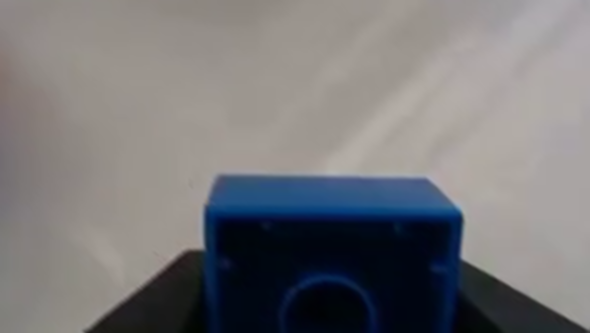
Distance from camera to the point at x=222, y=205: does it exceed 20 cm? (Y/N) N.
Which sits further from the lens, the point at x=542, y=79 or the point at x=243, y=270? The point at x=542, y=79.
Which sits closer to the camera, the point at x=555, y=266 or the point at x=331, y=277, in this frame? The point at x=331, y=277.
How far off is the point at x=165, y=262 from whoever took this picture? 22.7 cm.
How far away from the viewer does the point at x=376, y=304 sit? 8.4 cm.
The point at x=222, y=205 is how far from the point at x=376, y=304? 2.2 cm.
